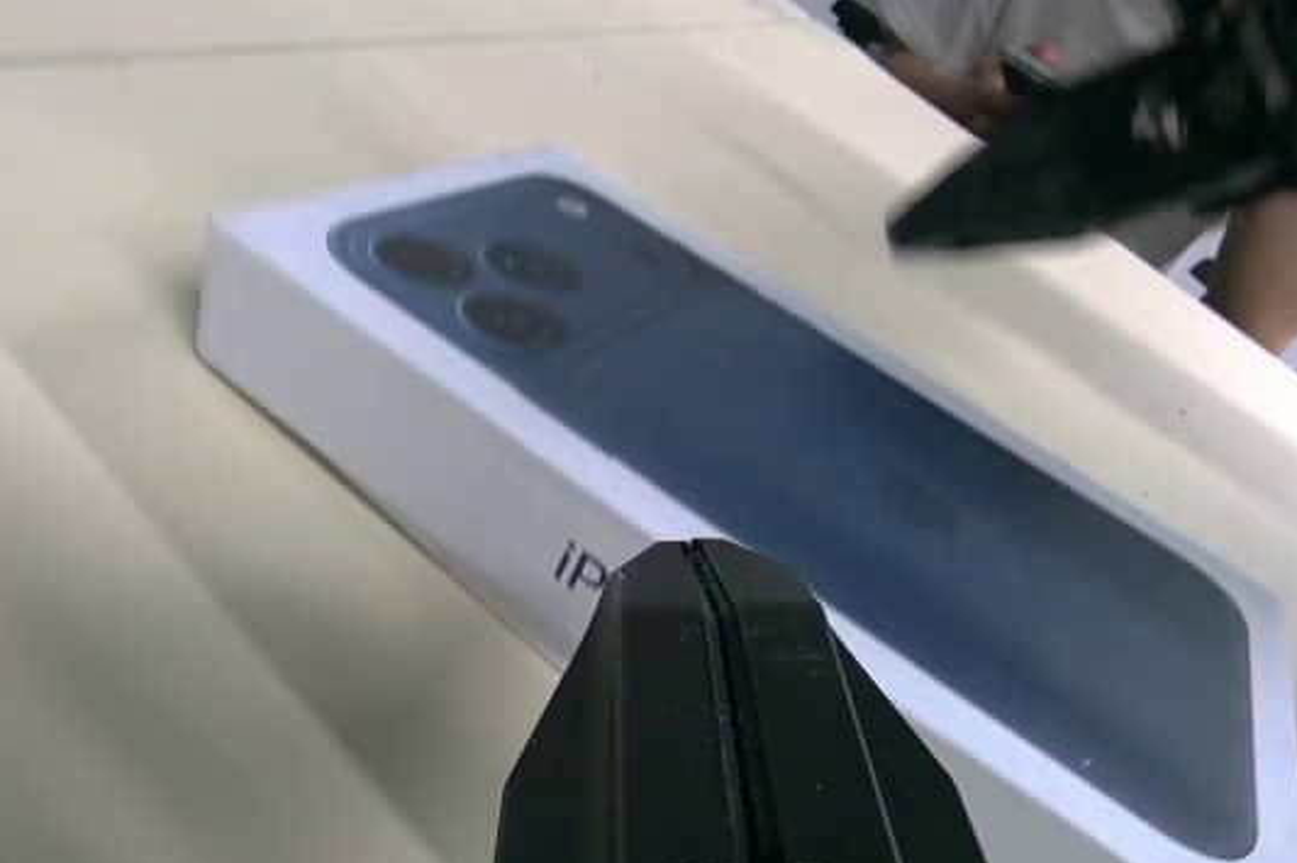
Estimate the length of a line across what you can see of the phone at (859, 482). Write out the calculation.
Actual size ≈ 16.1 cm
Edges: (443, 198), (1252, 750)
Size in pixels = √((1252 − 443)² + (750 − 198)²) = 979 px
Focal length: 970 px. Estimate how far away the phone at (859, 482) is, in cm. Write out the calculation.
Depth = focal length × actual size ÷ size in pixels = 970 × 16.1 ÷ 979 = 16.0 cm
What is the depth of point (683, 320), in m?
0.180
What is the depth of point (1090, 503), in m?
0.188
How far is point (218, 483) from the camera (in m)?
0.148
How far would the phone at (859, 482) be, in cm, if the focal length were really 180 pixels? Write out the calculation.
Depth = focal length × actual size ÷ size in pixels = 180 × 16.1 ÷ 979 = 3.0 cm
